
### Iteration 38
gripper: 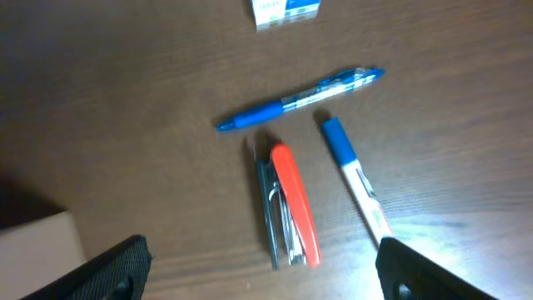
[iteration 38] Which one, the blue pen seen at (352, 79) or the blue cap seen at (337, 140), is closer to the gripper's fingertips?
The blue cap.

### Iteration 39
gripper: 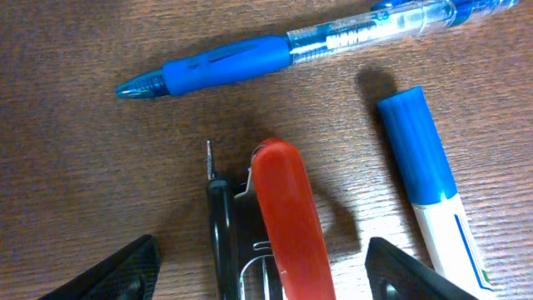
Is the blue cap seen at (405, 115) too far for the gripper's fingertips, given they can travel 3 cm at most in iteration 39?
Yes.
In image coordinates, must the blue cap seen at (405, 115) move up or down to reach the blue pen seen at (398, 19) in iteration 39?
Up.
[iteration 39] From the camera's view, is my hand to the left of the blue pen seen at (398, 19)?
Yes.
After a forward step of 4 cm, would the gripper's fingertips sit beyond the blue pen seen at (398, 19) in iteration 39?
Yes.
